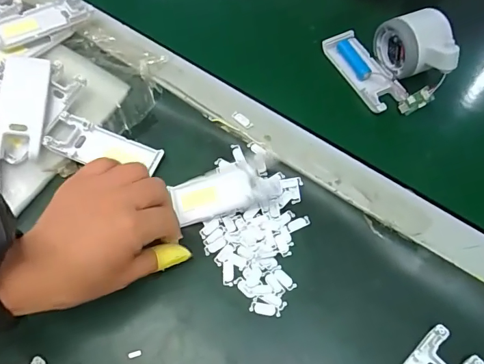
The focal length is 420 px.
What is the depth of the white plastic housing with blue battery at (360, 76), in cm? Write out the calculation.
Edge pixels: (325, 39), (385, 110)
Real span ≈ 9.8 cm
Span in the image = sqrt((385 - 325)^2 + (110 - 39)^2) = 93 px
Depth = focal length * real span / span in the image = 420 * 9.8 / 93 = 44.3 cm
